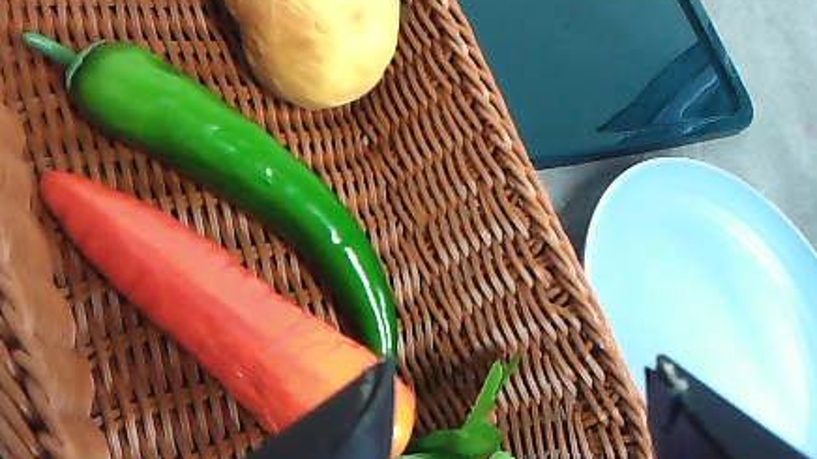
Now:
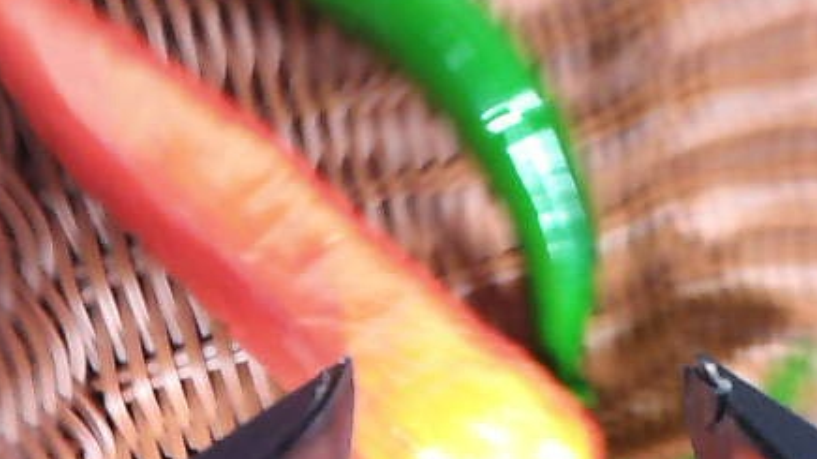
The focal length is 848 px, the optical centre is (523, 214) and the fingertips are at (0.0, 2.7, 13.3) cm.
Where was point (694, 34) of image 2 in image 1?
[423, 218]
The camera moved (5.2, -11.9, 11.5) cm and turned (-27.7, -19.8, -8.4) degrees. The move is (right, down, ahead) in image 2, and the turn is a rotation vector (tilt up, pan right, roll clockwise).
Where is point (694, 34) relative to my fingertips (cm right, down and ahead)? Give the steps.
Same point in image 1: (423, 218)
Lens distortion: small
With the camera's turn undone = (423, 218) rotated by (27.7, 19.8, 8.4) degrees = (767, -228)
Shift in y = -228 - 34 = -262 px
Pixels from centre = -228 - 214 = -442 px
Depth = (focal length × move down - pixels from centre × move ahead) / shift = (848 × (-11.9) - (-442) × 11.5) / (-262) = (-10091.2 - (-5083)) / (-262) = -5008.2 / (-262) = 19.1 cm
Right of the camera = (x - centre x) × depth / focal length = (694 - 523) × 19.1 / 848 = 3.9 cm
Down from the camera = (y - centre y) × depth / focal length = (34 - 214) × 19.1 / 848 = -4.1 cm
Offset = (right, down, depth) - fingertips = (3.9, -4.1, 19.1) - (0.0, 2.7, 13.3) = (3.9, -6.8, 5.8) cm
Between the fingers? no
